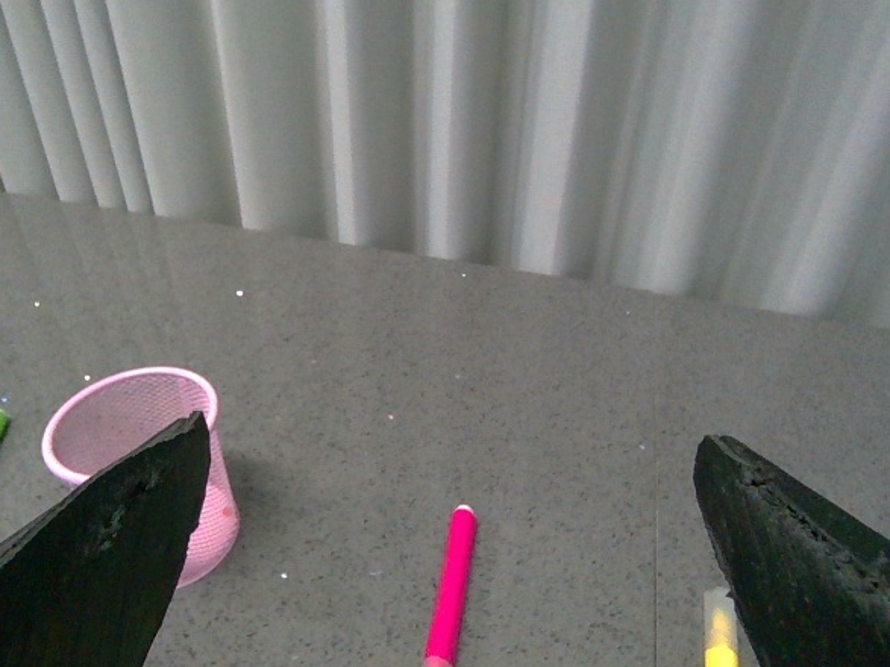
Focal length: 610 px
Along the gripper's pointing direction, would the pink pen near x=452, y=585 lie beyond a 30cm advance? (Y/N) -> N
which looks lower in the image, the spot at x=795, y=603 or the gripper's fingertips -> the spot at x=795, y=603
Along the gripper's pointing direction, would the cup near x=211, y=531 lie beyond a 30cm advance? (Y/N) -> N
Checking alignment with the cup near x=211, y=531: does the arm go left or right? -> left
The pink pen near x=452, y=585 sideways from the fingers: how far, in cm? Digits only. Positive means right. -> 1.9
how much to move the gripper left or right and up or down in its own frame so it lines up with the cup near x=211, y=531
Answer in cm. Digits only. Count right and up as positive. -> -12.1, -21.8
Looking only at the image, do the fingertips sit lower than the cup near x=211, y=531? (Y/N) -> N
